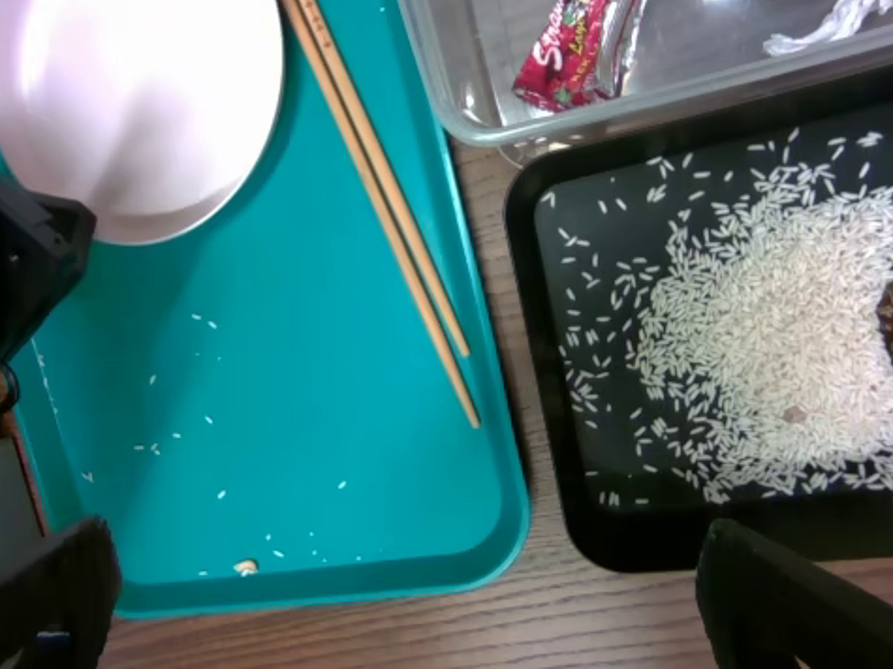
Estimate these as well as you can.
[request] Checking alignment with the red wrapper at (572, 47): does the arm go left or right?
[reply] right
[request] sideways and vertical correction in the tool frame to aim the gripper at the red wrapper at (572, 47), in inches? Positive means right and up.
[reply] [2.8, 2.9]
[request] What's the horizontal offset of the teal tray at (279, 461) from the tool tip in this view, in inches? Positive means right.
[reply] -2.9
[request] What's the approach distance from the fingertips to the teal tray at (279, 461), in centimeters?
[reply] 21.3
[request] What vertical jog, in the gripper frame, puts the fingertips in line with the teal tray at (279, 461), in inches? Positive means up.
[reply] -5.6
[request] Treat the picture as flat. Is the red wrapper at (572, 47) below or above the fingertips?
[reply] above
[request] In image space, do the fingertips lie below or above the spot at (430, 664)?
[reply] above
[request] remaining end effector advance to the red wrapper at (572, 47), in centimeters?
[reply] 21.6
